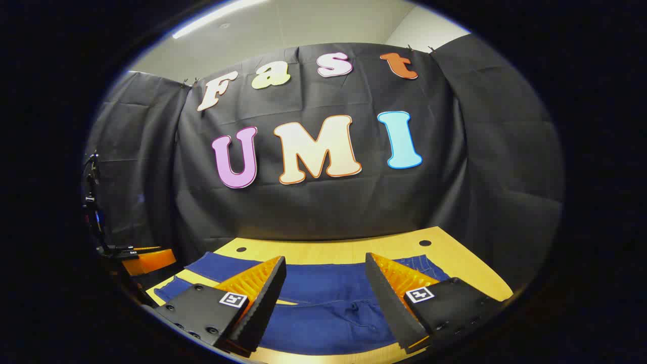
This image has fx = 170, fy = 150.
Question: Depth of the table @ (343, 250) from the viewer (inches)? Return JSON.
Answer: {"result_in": 25.1}

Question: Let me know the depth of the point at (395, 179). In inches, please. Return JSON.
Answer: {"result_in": 27.2}

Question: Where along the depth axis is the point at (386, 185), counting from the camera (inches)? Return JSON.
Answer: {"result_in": 27.3}

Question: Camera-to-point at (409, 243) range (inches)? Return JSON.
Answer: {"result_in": 23.7}

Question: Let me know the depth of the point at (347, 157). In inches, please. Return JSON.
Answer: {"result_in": 27.4}

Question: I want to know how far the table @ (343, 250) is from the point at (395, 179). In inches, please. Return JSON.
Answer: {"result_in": 16.6}

